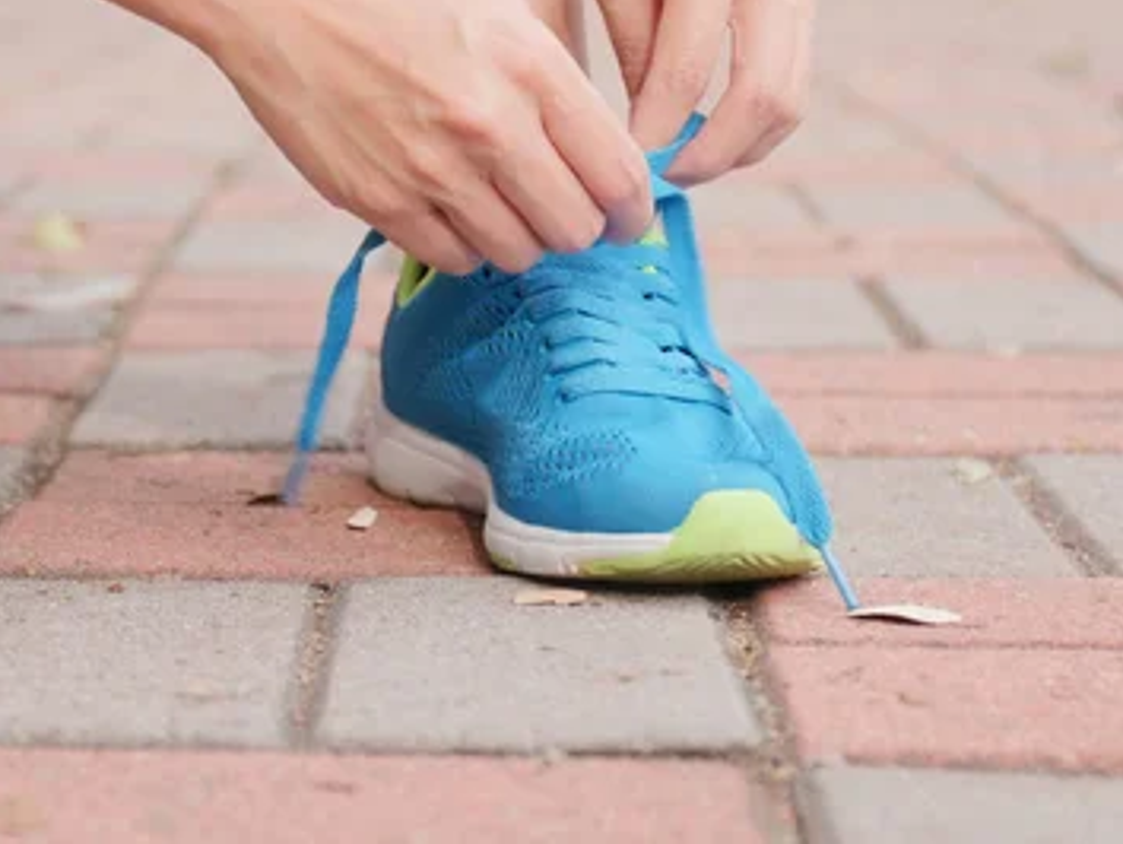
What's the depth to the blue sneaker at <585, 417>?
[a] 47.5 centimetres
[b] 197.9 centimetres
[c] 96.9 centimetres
c
